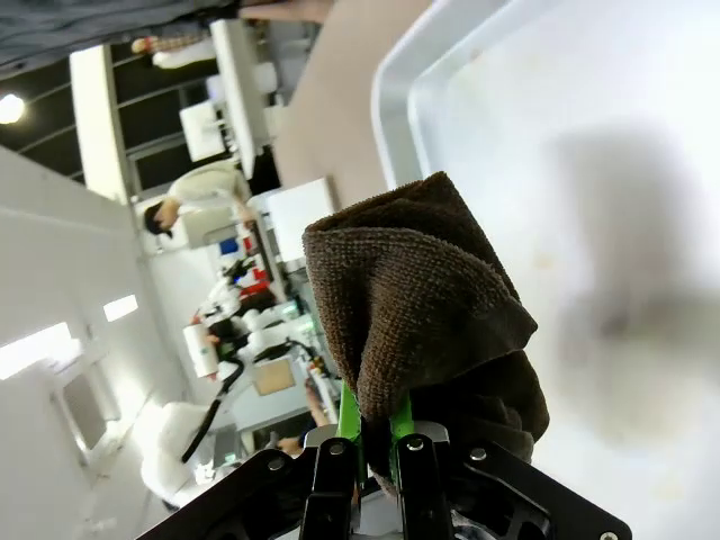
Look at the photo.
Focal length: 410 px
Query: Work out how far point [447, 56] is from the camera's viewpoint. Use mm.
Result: 233 millimetres
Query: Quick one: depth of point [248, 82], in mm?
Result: 1627 millimetres
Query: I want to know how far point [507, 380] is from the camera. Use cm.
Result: 14.1 centimetres
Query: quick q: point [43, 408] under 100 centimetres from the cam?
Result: no
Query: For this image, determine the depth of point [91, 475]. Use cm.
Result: 214.5 centimetres
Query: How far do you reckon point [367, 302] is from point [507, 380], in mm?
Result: 64 millimetres
